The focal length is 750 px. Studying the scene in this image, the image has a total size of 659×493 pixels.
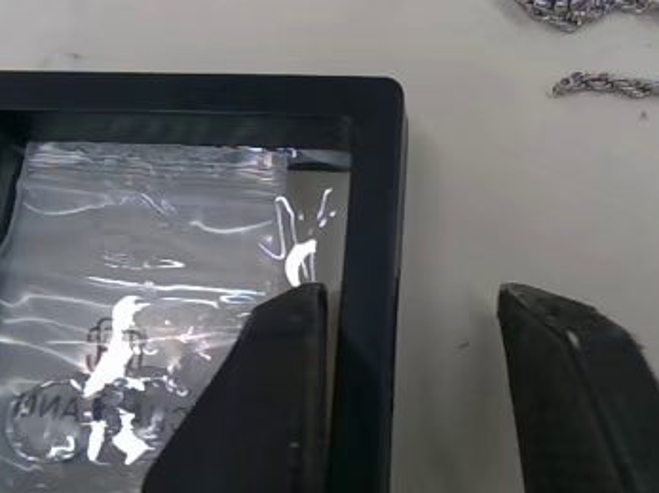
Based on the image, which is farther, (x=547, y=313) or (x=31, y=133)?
(x=31, y=133)

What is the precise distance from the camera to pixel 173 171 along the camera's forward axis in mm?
107

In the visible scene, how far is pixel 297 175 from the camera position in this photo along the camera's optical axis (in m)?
0.107

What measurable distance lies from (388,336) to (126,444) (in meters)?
0.036

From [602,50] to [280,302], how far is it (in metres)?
0.069

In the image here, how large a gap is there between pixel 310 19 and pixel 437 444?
7.2cm

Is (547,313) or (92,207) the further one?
(92,207)

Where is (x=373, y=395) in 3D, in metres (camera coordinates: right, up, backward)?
(0.005, -0.017, -0.088)

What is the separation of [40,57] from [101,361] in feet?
0.200

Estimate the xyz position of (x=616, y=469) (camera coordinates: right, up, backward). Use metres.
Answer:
(0.024, -0.019, -0.062)

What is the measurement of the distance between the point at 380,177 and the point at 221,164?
0.024 meters

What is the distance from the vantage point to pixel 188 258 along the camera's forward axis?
0.103 metres

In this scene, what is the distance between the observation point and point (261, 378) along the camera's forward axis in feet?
0.237

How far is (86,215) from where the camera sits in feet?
0.351

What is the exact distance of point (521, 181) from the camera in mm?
113

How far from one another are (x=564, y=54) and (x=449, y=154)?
0.026 metres

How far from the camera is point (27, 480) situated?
0.323ft

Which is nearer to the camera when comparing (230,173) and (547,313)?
(547,313)

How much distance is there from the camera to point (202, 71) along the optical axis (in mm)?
126

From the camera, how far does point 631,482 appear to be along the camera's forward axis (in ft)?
0.200

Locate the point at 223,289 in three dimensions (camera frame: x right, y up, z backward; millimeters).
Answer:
(-14, -6, -101)
